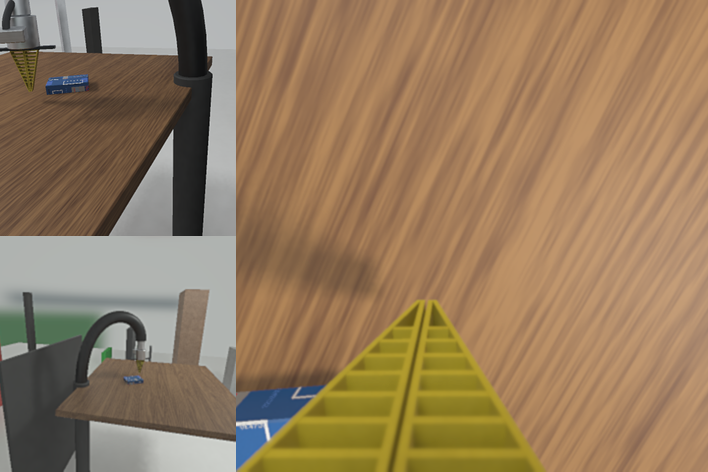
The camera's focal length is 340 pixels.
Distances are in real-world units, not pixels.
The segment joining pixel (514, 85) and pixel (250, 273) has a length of 13.3 centimeters.
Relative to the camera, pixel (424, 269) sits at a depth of 14.2 centimeters.
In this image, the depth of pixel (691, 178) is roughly 14.4 centimeters.
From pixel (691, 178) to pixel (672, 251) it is 3.1 centimeters.
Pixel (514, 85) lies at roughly 13.2 centimeters from the camera.
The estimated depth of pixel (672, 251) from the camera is 14.9 centimeters.
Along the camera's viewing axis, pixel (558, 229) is 14.3 centimeters out.
